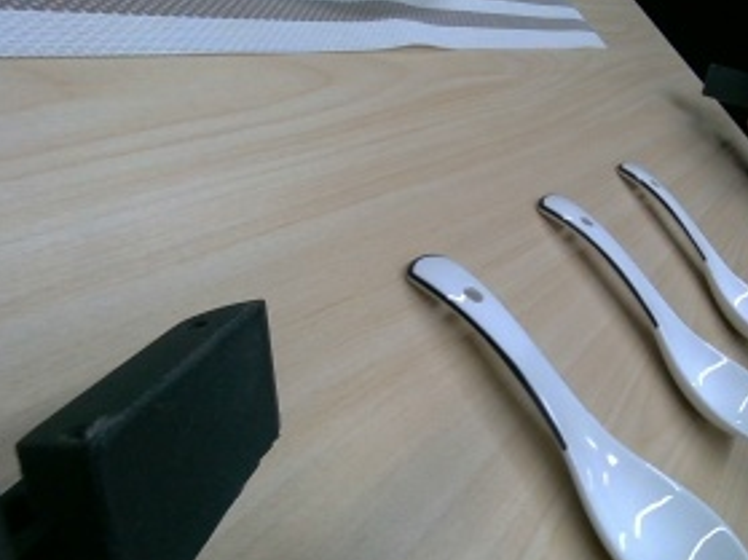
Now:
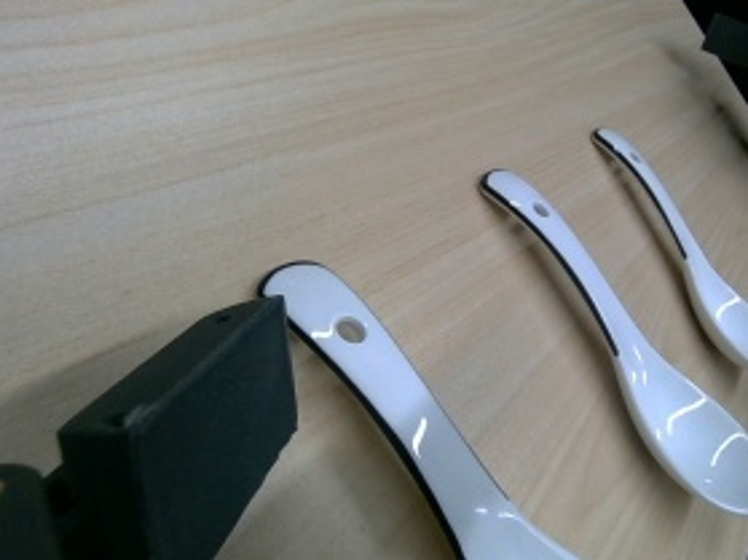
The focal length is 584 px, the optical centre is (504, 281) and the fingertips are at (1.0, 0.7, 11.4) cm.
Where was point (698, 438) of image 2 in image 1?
[727, 389]
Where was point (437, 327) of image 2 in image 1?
[522, 304]
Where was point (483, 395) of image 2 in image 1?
[560, 352]
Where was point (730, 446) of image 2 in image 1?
out of view
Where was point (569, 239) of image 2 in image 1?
[611, 243]
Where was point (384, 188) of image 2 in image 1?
[473, 209]
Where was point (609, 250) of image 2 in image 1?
[643, 255]
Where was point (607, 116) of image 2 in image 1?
[628, 153]
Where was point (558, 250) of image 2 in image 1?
[604, 250]
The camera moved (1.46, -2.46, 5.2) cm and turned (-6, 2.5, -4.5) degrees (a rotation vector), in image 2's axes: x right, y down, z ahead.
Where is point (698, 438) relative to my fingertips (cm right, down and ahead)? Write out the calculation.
In image 1: (727, 389)
Lens distortion: small
Without the rotation = (727, 389) rotated by (6, -2.5, 4.5) degrees = (689, 341)
Disparity in y = 341 - 438 = -97 px
Pixels from centre = 341 - 281 = 60 px
Depth = (focal length * move down - pixels from centre * move ahead) / disparity = (584 * (-2.46) - 60 * 5.2) / (-97) = (-1436.64 - 312) / (-97) = -1748.64 / (-97) = 18.0 cm
Right of the camera = (x - centre x) * depth / focal length = (698 - 504) * 18.0 / 584 = 6.0 cm
Down from the camera = (y - centre y) * depth / focal length = (438 - 281) * 18.0 / 584 = 4.8 cm
From the fingertips = (right, down, depth) - fingertips = (6.0, 4.8, 18.0) - (1.0, 0.7, 11.4) = (5.0, 4.1, 6.6) cm
Would the fingertips close on that exact spot? no
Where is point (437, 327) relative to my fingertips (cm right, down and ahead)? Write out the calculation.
In image 1: (522, 304)
Lens distortion: small
Without the rotation = (522, 304) rotated by (6, -2.5, 4.5) degrees = (497, 243)
Disparity in y = 243 - 327 = -84 px
Pixels from centre = 243 - 281 = -38 px
Depth = (focal length * move down - pixels from centre * move ahead) / disparity = (584 * (-2.46) - (-38) * 5.2) / (-84) = (-1436.64 - (-197.6)) / (-84) = -1239.04 / (-84) = 14.8 cm
Right of the camera = (x - centre x) * depth / focal length = (437 - 504) * 14.8 / 584 = -1.7 cm
Down from the camera = (y - centre y) * depth / focal length = (327 - 281) * 14.8 / 584 = 1.2 cm
From the fingertips = (right, down, depth) - fingertips = (-1.7, 1.2, 14.8) - (1.0, 0.7, 11.4) = (-2.7, 0.5, 3.4) cm
Would the fingertips close on that exact spot? no
